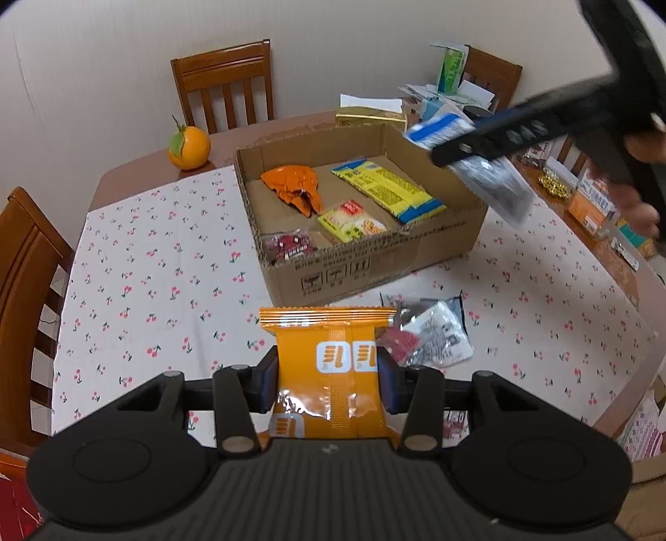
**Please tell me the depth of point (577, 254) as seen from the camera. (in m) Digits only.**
0.372

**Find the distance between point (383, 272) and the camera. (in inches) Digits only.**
12.5

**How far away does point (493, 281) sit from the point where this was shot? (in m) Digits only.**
0.340

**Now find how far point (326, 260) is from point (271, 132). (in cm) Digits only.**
45.4

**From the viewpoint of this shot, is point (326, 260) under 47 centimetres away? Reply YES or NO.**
YES

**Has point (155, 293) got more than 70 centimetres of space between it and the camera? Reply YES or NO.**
NO

